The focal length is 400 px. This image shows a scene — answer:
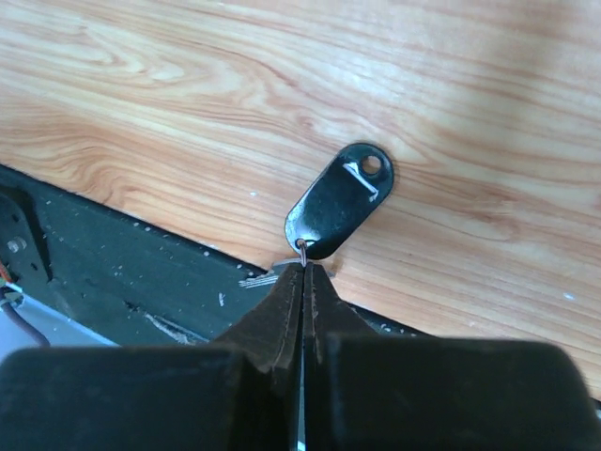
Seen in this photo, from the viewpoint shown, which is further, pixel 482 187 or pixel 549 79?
pixel 482 187

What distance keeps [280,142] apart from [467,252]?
7.6 centimetres

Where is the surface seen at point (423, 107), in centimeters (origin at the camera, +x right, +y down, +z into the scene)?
(3.7, -3.5, 11.9)

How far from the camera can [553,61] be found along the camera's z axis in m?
0.10

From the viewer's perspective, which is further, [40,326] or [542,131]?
[40,326]

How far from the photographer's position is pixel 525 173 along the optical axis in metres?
0.12

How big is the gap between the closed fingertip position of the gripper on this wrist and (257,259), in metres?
0.04

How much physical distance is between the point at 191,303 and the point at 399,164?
146 millimetres

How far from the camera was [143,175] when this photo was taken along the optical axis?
19.2cm

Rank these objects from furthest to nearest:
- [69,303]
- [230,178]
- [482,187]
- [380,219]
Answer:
1. [69,303]
2. [230,178]
3. [380,219]
4. [482,187]

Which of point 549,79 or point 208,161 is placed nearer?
point 549,79

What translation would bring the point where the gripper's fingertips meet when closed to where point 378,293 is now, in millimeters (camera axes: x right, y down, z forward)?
(36, 10, 14)

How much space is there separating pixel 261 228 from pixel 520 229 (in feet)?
0.33

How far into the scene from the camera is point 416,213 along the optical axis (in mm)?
138

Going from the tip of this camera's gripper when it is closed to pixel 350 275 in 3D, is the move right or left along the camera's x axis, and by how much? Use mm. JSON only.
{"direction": "right", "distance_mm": 25}

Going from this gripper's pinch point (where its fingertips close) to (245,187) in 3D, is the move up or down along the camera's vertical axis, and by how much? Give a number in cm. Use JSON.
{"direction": "up", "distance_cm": 3.3}

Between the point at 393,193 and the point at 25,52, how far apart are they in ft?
0.59

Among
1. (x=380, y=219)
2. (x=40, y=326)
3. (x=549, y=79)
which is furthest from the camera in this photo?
(x=40, y=326)

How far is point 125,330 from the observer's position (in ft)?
0.89

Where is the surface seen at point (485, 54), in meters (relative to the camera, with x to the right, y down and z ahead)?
(0.049, -0.045, 0.105)

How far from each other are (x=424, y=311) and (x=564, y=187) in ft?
0.22

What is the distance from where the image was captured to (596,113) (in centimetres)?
10.1

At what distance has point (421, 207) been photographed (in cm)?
13.6

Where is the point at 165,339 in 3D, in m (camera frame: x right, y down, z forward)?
(-0.084, 0.071, 0.252)

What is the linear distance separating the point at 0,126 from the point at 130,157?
0.326 feet

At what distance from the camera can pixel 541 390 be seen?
31 millimetres

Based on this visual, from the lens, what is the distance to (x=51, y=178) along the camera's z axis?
231 millimetres
